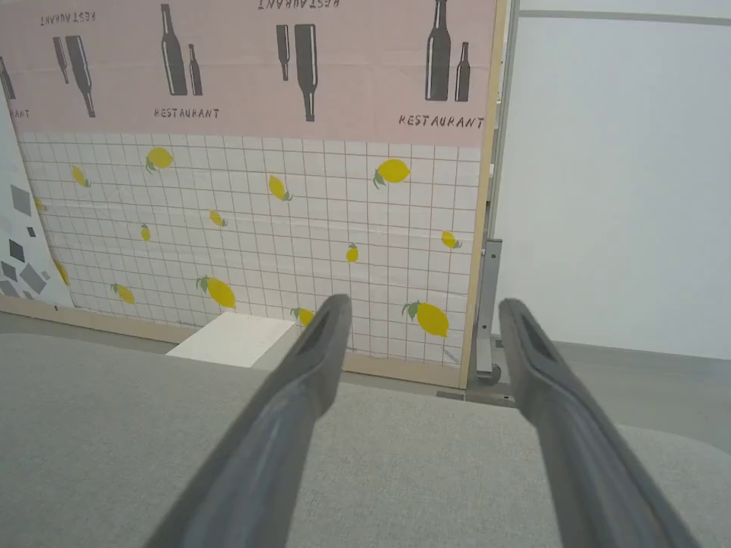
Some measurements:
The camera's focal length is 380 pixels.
The point at x=727, y=283 appears at a camera distance of 85 centimetres.
The white panel near x=686, y=191 appears at a camera distance of 80 centimetres.
The point at x=181, y=27 appears at a camera distance of 85 centimetres.
The point at x=716, y=517 appears at a camera distance of 28 centimetres.
The point at x=205, y=415 appears at a camera distance of 43 centimetres.
